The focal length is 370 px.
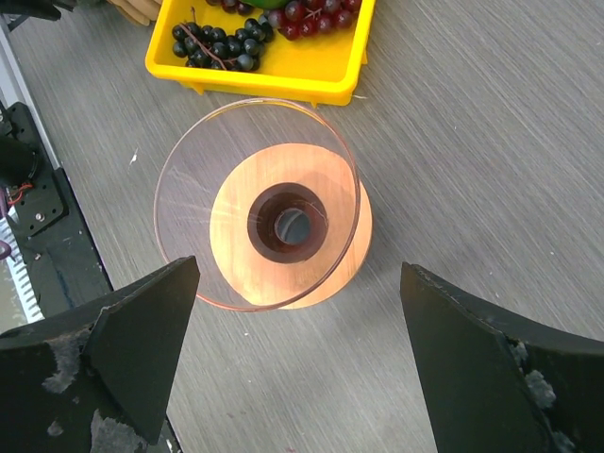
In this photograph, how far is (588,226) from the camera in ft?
1.128

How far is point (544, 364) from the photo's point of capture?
62 millimetres

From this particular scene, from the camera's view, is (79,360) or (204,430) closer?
(79,360)

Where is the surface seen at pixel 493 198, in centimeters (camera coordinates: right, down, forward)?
(19.0, -2.8, 36.8)

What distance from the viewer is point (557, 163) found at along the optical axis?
35.8cm

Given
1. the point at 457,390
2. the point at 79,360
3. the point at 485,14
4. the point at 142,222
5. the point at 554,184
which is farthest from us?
the point at 142,222

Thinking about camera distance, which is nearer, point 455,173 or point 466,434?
point 466,434

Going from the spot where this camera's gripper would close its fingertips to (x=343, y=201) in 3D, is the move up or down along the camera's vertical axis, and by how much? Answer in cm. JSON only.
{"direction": "up", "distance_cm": 3.5}

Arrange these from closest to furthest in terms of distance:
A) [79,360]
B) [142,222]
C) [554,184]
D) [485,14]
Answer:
1. [79,360]
2. [554,184]
3. [485,14]
4. [142,222]

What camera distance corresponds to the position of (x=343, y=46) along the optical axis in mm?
426

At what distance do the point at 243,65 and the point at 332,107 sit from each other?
112mm

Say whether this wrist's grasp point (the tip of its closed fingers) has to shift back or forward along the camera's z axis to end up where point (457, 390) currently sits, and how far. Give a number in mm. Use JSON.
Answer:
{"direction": "back", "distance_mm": 54}

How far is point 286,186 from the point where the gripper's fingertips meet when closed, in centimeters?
12.7

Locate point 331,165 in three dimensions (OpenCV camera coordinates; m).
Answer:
(0.020, -0.043, 0.262)

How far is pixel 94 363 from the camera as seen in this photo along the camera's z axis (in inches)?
3.09

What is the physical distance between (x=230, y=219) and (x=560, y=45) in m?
0.378

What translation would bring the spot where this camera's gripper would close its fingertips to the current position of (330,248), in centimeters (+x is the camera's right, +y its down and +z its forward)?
(2.1, -0.3, 10.4)

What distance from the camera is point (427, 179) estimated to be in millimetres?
385

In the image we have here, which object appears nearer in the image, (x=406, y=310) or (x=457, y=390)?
(x=457, y=390)

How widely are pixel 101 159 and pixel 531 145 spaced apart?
514 mm

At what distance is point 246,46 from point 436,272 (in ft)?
1.067

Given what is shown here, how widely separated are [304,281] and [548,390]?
0.648ft

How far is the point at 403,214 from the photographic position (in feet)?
1.267

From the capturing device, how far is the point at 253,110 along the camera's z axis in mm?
219

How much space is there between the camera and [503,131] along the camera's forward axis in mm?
375

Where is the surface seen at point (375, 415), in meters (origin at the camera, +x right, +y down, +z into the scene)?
(0.071, 0.188, 0.363)

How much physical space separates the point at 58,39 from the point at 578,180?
2.281ft
